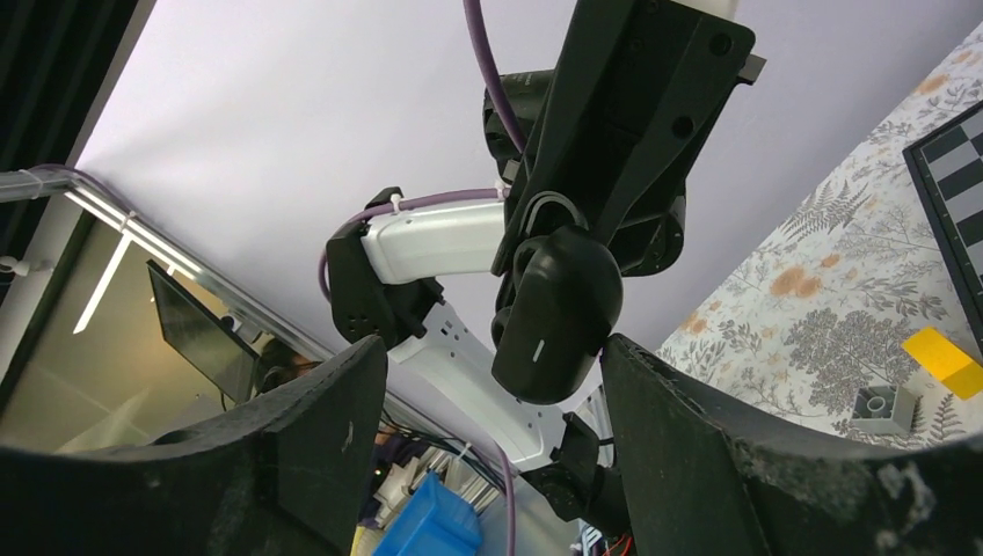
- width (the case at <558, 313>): 3 centimeters.
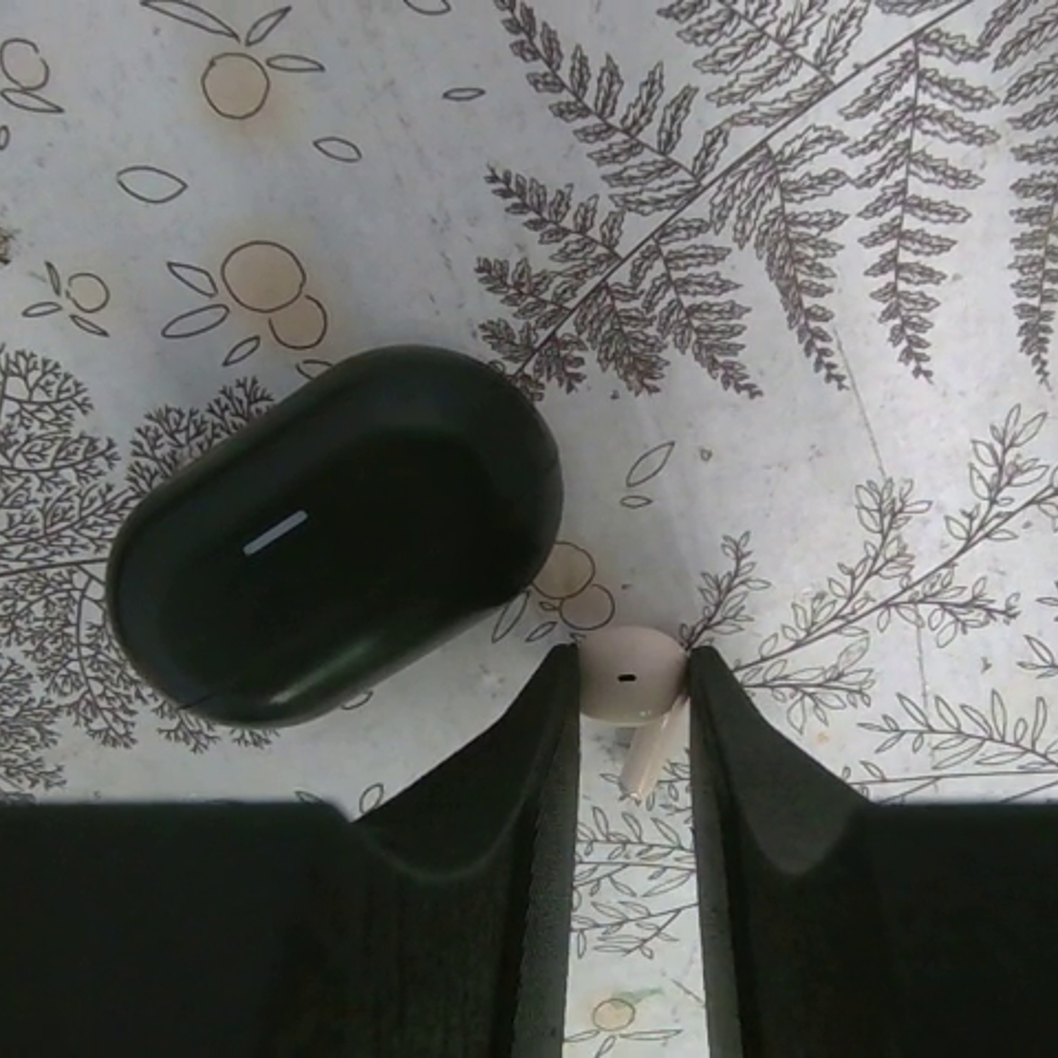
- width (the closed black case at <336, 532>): 4 centimeters.
